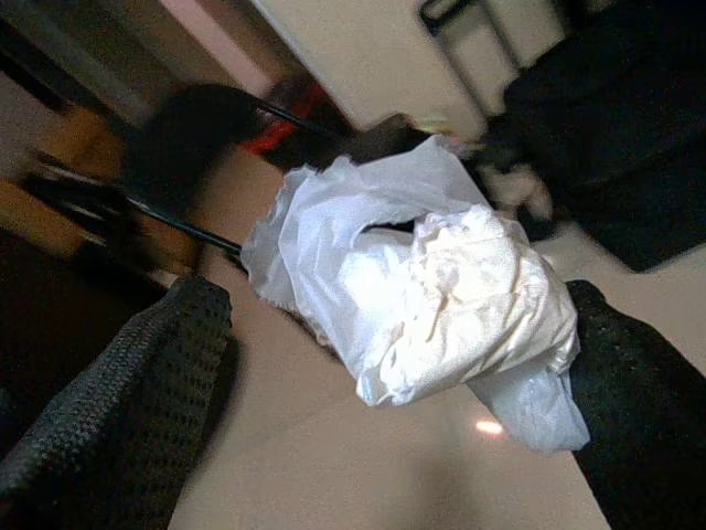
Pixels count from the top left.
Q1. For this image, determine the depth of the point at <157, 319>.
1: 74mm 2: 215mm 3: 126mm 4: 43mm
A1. 1

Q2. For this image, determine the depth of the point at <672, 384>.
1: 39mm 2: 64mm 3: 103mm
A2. 2

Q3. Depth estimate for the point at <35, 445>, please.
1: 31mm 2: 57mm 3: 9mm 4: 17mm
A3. 2

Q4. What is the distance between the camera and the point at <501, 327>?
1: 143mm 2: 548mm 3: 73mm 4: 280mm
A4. 3

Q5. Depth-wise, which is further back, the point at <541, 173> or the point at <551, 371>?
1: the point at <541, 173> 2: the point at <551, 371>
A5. 1

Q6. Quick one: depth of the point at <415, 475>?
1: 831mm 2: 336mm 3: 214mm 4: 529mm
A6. 1

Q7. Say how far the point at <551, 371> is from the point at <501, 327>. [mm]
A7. 17mm

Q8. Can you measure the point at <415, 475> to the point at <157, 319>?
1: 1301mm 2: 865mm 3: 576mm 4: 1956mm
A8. 2

